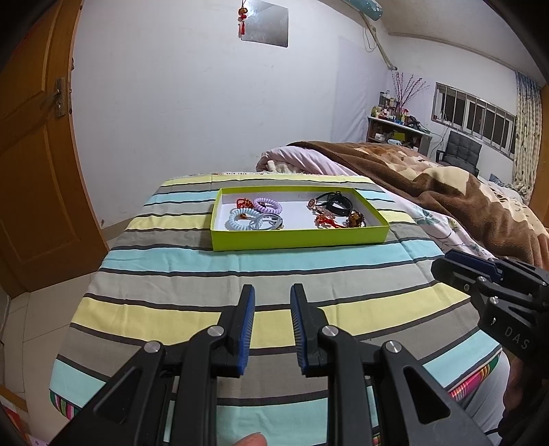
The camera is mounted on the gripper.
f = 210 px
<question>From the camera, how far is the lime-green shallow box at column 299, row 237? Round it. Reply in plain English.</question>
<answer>The lime-green shallow box at column 299, row 237 lies at roughly 11 in from the camera.</answer>
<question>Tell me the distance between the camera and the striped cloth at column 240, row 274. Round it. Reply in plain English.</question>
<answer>The striped cloth at column 240, row 274 lies at roughly 10 in from the camera.</answer>
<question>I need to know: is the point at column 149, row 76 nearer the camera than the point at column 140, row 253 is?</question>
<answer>No.</answer>
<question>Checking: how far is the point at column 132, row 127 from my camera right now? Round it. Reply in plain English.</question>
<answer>The range from the camera to the point at column 132, row 127 is 36 in.</answer>
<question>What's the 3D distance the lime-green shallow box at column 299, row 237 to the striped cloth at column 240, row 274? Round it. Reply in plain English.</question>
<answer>The striped cloth at column 240, row 274 lies at a distance from the lime-green shallow box at column 299, row 237 of about 4 in.</answer>
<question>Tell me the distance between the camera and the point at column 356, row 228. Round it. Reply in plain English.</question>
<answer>The distance from the camera to the point at column 356, row 228 is 12 in.</answer>
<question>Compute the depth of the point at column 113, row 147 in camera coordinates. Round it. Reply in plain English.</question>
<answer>The distance from the camera to the point at column 113, row 147 comes out to 35 in.</answer>
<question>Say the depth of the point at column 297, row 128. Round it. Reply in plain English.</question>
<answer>From the lens, the point at column 297, row 128 is about 63 in away.</answer>
